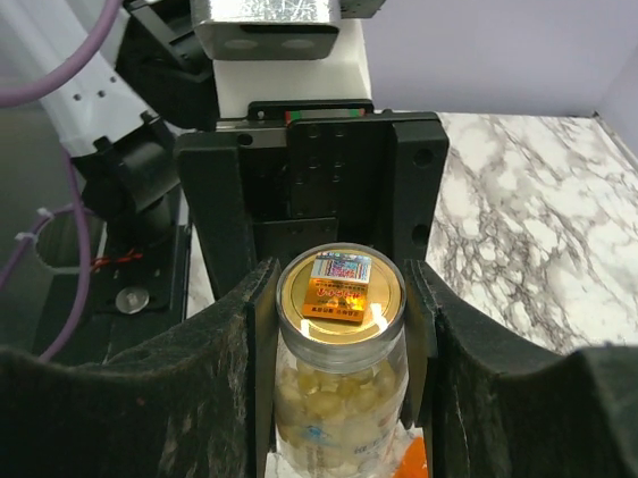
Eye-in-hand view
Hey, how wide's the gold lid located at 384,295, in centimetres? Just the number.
3.6
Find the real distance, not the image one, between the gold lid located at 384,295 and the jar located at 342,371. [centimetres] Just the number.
2.5
